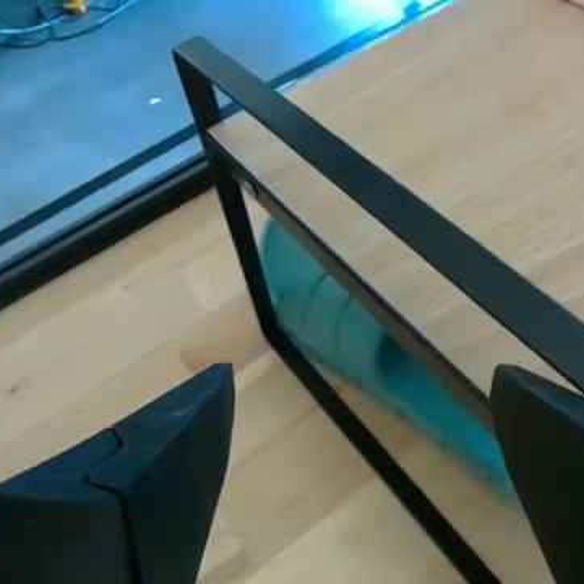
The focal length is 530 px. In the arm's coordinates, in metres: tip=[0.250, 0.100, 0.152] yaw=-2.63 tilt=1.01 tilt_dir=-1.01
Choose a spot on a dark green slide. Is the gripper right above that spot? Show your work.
Dark green slide: pixel (334, 330)
Spot straight below the gripper: (352, 563)
Offset right in the image ~ -0.003 m
Offset up in the image ~ 0.114 m
Image right, in the arm's axes = (cos(yaw), sin(yaw)) = (cos(-2.63), sin(-2.63)) = (-0.872, -0.490)
Image up, in the arm's axes = (-sin(yaw), cos(yaw)) = (0.490, -0.872)
Move = offset right * image right + offset up * image up = -0.003 * (-0.872, -0.490) + 0.114 * (0.490, -0.872) = (0.058, -0.098) m
New position = tip + move = (0.250, 0.100) + (0.058, -0.098) = (0.308, 0.002) m
Length of the move = sqrt(0.058**2 + (-0.098)**2) = 0.114 m
Lined up (within 0.02 m)? 0.114 >= 0.02, so no
